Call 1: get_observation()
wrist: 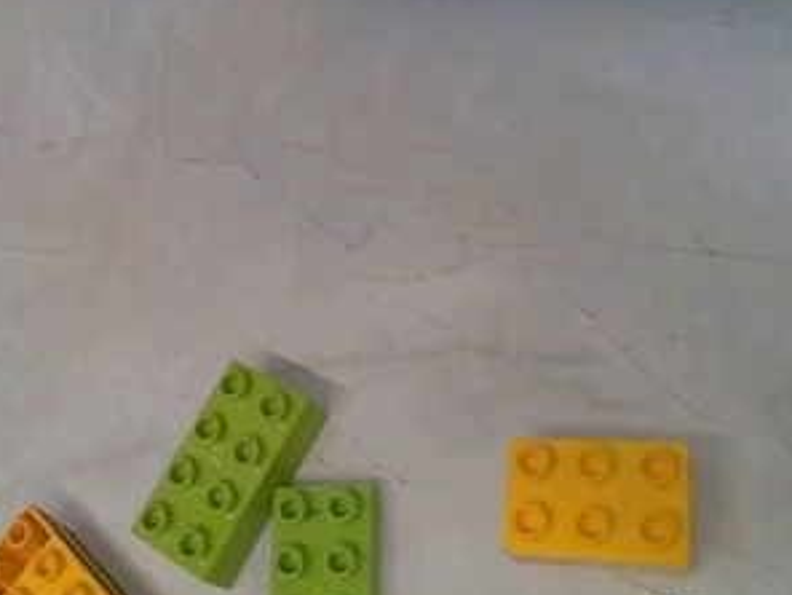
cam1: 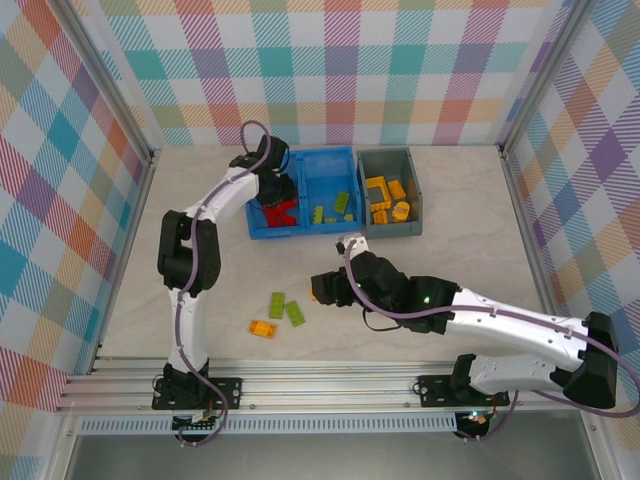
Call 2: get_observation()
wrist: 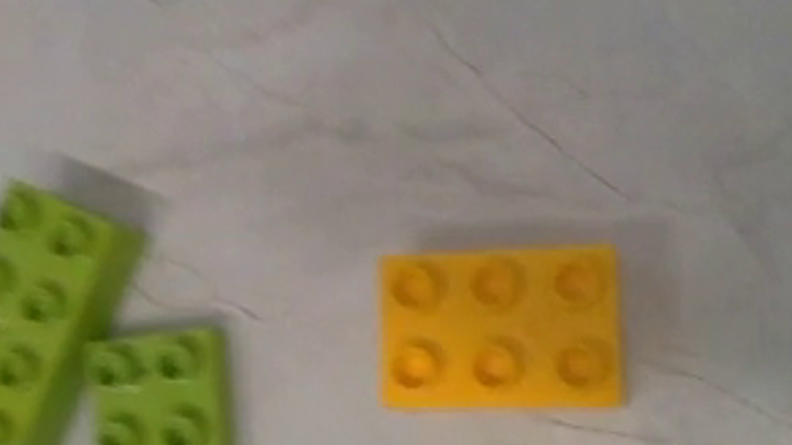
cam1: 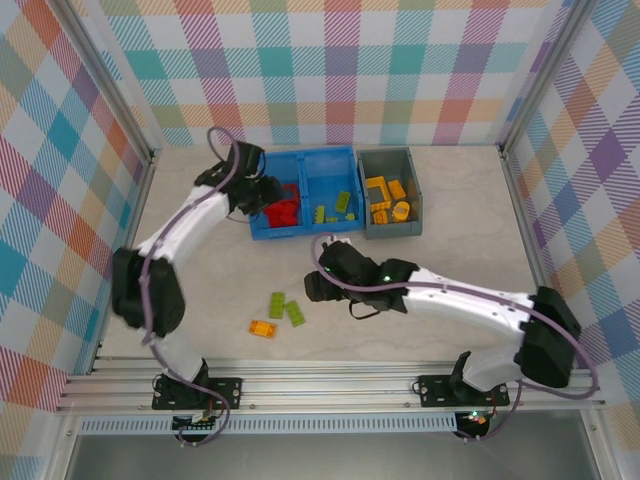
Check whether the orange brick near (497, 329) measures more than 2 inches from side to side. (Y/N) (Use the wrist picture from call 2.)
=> N
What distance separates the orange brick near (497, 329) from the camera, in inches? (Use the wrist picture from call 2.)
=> Estimated at 8.3 inches.
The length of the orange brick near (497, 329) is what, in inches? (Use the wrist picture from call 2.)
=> Roughly 1.9 inches at its longest.
